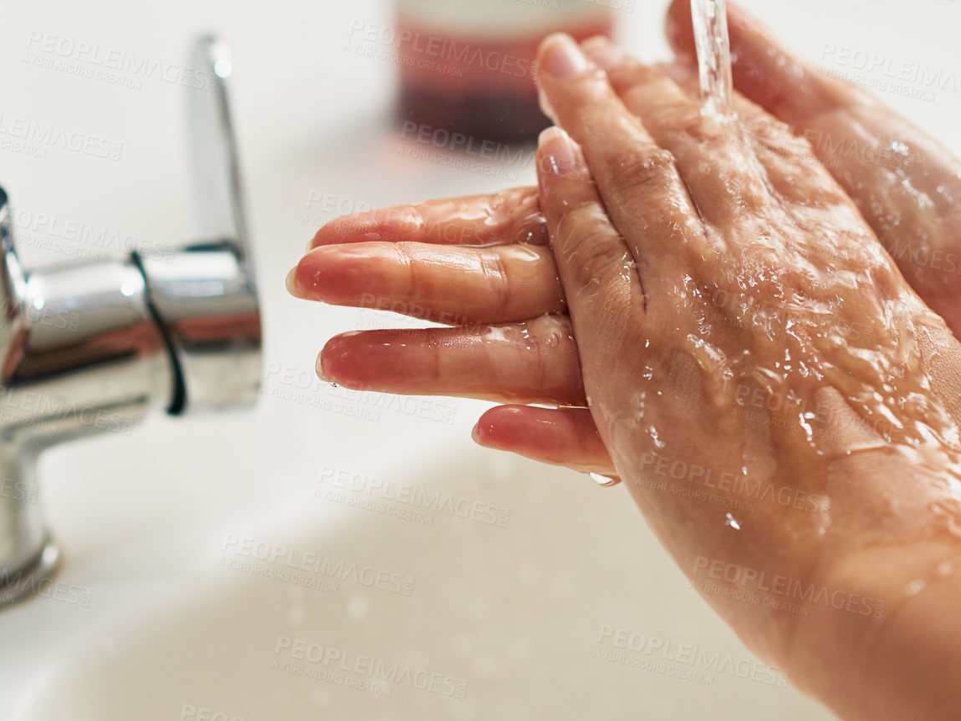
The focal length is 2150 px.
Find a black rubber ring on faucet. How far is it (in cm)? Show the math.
Position in the image: (169, 342)
Endpoints: (137, 252), (183, 412)
Size in pixels = sqrt((183 - 137)**2 + (412 - 252)**2) = 166 px
Real size ~ 4.1 cm
Distance = focal length * real size / size in pixels = 2150 * 4.1 / 166 = 53.1 cm
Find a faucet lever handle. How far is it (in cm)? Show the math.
Position in the image: (211, 265)
Endpoints: (208, 35), (211, 408)
Size in pixels = sqrt((211 - 208)**2 + (408 - 35)**2) = 373 px
Real size ~ 9.0 cm
Distance = focal length * real size / size in pixels = 2150 * 9.0 / 373 = 51.9 cm
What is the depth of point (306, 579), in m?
0.554
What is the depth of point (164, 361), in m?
0.514
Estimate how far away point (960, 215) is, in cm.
57.4
